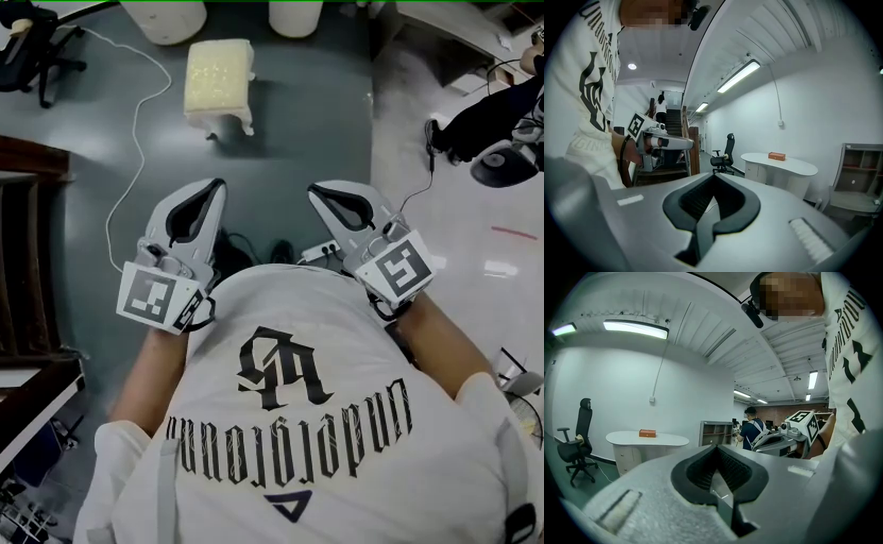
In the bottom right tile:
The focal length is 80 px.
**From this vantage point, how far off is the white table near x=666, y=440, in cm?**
108.3 cm

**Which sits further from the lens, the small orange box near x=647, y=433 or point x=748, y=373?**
point x=748, y=373

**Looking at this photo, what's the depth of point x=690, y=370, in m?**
1.777 m

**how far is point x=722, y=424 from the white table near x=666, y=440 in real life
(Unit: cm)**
139.6 cm

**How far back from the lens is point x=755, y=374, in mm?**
2632 mm

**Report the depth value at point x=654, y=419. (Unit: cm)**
134.2 cm

